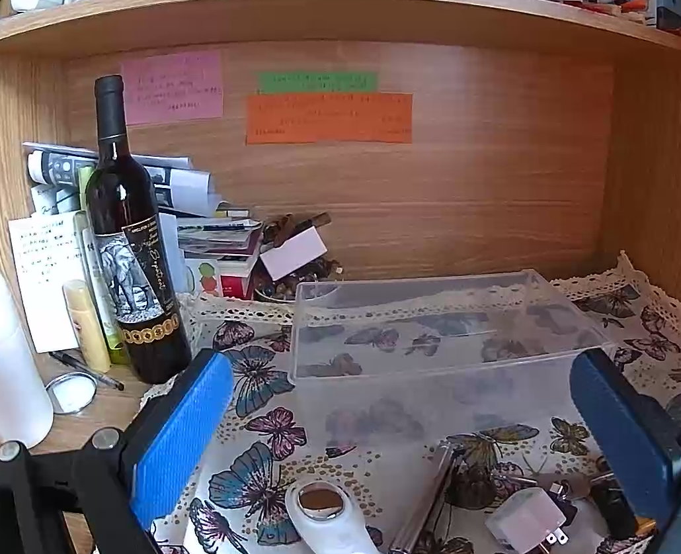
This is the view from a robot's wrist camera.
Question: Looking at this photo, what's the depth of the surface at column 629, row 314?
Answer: I'd say 43.6 cm.

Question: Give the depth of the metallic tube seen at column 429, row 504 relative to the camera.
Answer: Looks like 23.5 cm.

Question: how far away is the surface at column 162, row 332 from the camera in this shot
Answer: Estimated at 36.6 cm.

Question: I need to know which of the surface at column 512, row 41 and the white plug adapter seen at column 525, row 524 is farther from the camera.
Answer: The surface at column 512, row 41 lies farther out.

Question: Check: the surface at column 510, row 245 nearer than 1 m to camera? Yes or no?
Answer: yes

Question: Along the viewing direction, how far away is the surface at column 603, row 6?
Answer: Approximately 24.1 cm.

